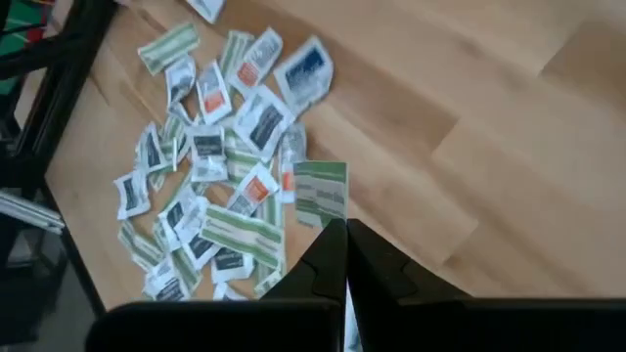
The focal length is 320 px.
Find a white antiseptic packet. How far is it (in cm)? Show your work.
Position in the image: (264, 120)
Opposite edges: (247, 144), (280, 101)
Apparent size = √((280 - 247)² + (144 - 101)²) = 54 px
Physical size ≈ 4.9 cm
Depth = focal length · physical size / apparent size = 320 · 4.9 / 54 = 29.0 cm
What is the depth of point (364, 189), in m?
0.229
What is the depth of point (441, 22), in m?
0.210
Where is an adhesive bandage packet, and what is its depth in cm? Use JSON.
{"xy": [179, 40], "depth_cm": 34.4}
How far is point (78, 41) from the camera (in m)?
0.421
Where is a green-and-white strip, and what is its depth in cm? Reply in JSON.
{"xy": [240, 233], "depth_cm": 28.1}
